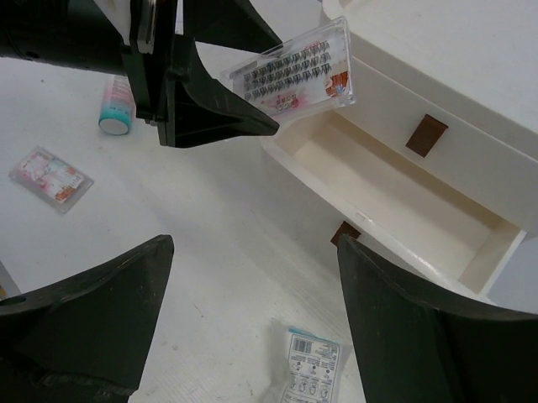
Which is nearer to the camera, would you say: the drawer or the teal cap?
drawer
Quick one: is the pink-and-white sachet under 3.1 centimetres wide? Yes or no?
no
